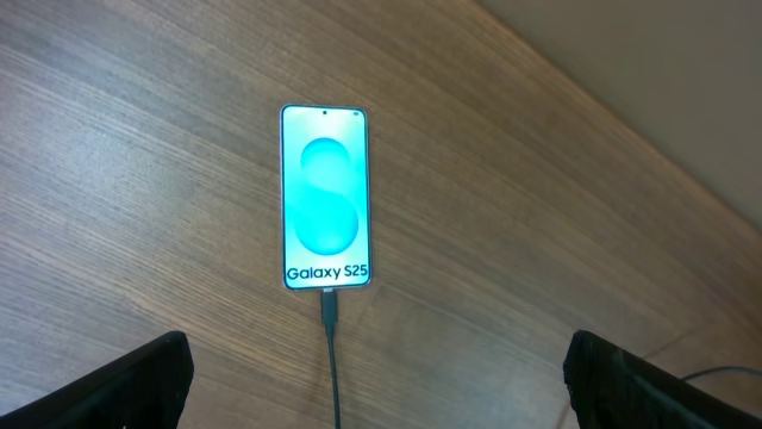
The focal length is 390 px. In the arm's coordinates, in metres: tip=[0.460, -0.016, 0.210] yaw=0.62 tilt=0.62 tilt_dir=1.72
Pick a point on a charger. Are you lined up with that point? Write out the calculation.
Charger: pixel (329, 310)
Where the gripper would land if lowered vertically: (294, 281)
Error right in the picture ≈ 0.028 m
Error up in the picture ≈ -0.024 m
Picture right, in the arm's axes = (cos(yaw), sin(yaw)) = (cos(0.62), sin(0.62)) = (0.814, 0.581)
Picture up, in the arm's axes = (-sin(yaw), cos(yaw)) = (-0.581, 0.814)
Move = error right × picture right + error up × picture up = 0.028 × (0.814, 0.581) + (-0.024) × (-0.581, 0.814) = (0.037, -0.003) m
Target = tip + move = (0.460, -0.016) + (0.037, -0.003) = (0.497, -0.019) m
Length of the move = √(0.037² + (-0.003)²) = 0.037 m
Lined up (within 0.02 m)? 0.037 ≥ 0.02, so no
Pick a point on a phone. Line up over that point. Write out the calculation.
Phone: pixel (324, 197)
Where the gripper would land if lowered vertically: (294, 281)
Error right in the picture ≈ 0.022 m
Error up in the picture ≈ 0.068 m
Picture right, in the arm's axes = (cos(yaw), sin(yaw)) = (cos(0.62), sin(0.62)) = (0.814, 0.581)
Picture up, in the arm's axes = (-sin(yaw), cos(yaw)) = (-0.581, 0.814)
Move = error right × picture right + error up × picture up = 0.022 × (0.814, 0.581) + 0.068 × (-0.581, 0.814) = (-0.022, 0.068) m
Target = tip + move = (0.460, -0.016) + (-0.022, 0.068) = (0.438, 0.052) m
Length of the move = √((-0.022)² + 0.068²) = 0.071 m
Lined up to begin with (within 0.02 m)? 0.071 ≥ 0.02, so no
